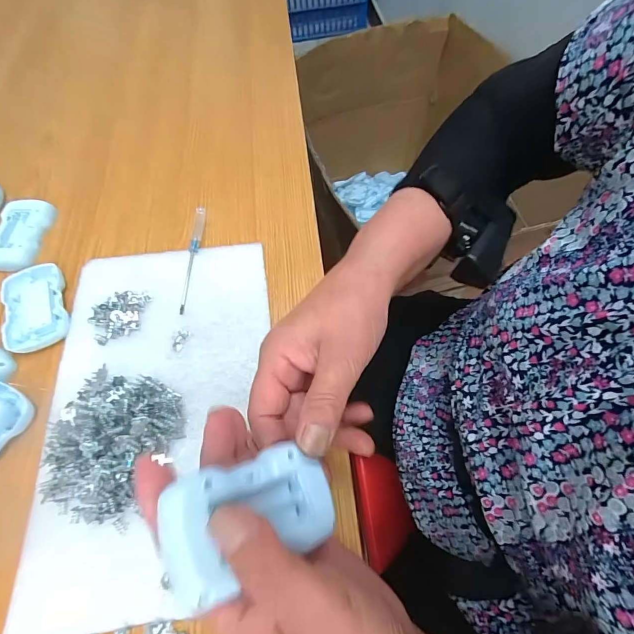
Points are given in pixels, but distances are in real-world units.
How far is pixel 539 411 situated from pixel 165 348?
28.9 cm

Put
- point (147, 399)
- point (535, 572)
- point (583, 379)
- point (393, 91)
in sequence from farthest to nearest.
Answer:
point (393, 91) > point (147, 399) > point (535, 572) > point (583, 379)

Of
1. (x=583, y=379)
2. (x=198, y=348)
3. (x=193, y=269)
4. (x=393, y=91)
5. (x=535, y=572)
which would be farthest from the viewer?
(x=393, y=91)

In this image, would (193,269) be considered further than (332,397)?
Yes

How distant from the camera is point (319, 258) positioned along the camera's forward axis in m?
0.38

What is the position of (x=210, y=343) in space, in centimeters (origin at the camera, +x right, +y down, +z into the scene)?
(-9.7, 2.4, 33.7)

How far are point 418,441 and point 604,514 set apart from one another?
0.580 feet

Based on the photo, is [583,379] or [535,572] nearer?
[583,379]

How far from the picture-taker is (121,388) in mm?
308

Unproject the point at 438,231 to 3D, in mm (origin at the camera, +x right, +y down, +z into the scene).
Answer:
(94, -67, 288)

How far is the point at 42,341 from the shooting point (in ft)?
1.12

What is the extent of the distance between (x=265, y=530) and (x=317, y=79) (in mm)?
1127

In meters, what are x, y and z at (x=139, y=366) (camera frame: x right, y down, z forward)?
(-0.154, 0.043, 0.320)

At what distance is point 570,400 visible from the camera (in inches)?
7.78

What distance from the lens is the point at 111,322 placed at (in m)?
0.34

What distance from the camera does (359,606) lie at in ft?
0.52

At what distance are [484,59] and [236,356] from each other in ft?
3.69

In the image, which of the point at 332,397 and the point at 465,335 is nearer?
the point at 332,397

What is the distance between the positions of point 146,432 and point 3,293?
224 millimetres

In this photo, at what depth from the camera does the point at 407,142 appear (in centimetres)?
134.9

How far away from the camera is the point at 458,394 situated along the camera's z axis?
0.985 feet

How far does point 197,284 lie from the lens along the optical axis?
36.2 cm

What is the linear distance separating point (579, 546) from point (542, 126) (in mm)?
287
